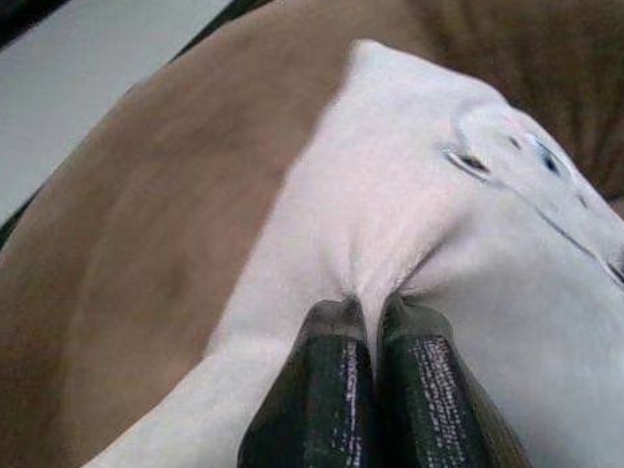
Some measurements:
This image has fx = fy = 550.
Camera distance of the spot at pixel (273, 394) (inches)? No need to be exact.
3 in
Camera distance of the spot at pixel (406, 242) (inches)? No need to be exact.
4 in
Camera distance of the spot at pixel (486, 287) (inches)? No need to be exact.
4 in
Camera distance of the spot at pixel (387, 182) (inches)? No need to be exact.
5 in
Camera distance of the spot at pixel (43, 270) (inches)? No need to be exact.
14 in
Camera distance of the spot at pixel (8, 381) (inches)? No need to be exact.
12 in
